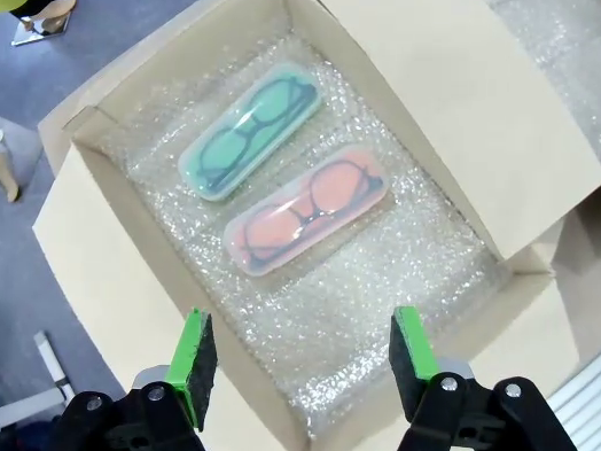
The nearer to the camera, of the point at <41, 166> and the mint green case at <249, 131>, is the mint green case at <249, 131>.
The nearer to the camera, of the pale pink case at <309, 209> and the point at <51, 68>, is the pale pink case at <309, 209>.
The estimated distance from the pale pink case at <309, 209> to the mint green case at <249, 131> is 10 cm.
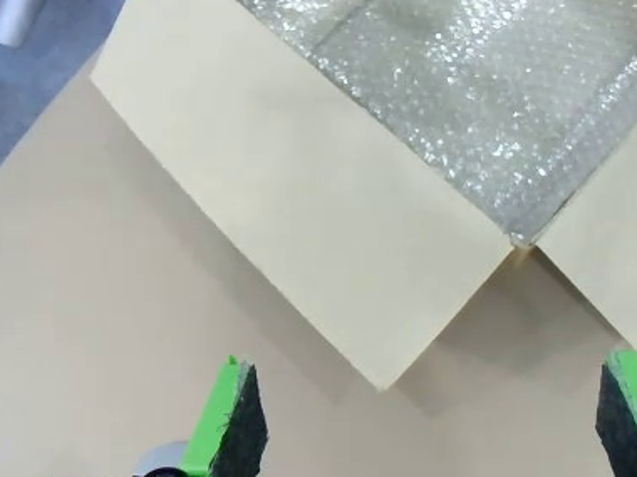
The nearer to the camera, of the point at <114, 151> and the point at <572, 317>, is the point at <572, 317>.
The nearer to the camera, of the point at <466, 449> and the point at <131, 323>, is the point at <466, 449>.
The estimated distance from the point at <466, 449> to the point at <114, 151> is 37 cm.
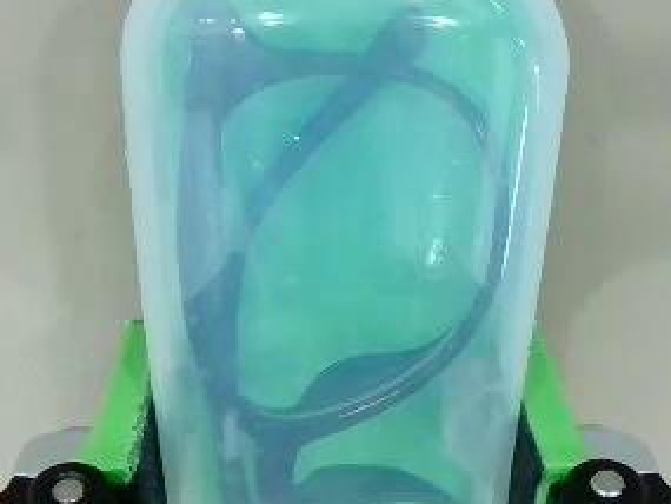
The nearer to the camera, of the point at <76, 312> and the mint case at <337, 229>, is the mint case at <337, 229>.
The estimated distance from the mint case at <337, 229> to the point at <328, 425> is 3 cm.
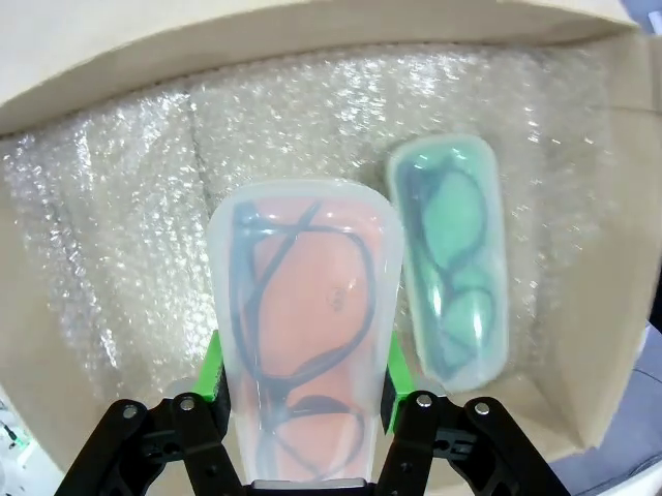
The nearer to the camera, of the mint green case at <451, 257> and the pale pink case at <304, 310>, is the pale pink case.
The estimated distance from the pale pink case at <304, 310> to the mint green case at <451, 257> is 11 cm.
